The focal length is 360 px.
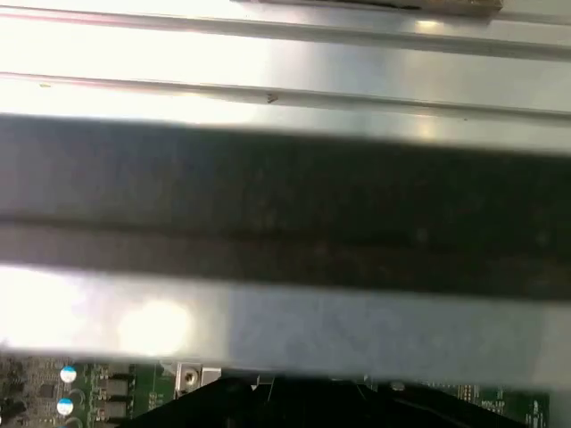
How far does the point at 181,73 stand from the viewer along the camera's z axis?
205 millimetres

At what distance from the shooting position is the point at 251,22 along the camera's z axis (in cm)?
20.7

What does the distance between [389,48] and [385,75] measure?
0.016 meters

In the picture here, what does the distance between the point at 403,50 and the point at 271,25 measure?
79 mm

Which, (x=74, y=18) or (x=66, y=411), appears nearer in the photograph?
(x=66, y=411)

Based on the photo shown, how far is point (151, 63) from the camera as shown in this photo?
20.5 centimetres

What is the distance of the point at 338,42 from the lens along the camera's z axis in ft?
0.678

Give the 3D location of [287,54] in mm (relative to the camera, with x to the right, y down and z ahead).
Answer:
(3, -96, 206)

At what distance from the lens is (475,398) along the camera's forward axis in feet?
0.571

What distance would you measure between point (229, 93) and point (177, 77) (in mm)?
31

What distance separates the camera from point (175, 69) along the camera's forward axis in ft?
0.674

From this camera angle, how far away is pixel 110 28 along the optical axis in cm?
20.6

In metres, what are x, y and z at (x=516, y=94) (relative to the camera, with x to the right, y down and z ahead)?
(0.136, -0.072, 0.204)

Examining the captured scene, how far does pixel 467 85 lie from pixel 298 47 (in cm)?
10.2

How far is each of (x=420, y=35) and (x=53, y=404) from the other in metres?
0.280

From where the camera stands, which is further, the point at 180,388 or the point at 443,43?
the point at 443,43

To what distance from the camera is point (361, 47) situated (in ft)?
0.678

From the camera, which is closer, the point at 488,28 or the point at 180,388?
the point at 180,388

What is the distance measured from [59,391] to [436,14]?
0.290 m

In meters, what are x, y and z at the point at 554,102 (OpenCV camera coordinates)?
(0.157, -0.067, 0.203)

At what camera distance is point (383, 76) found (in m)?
0.206
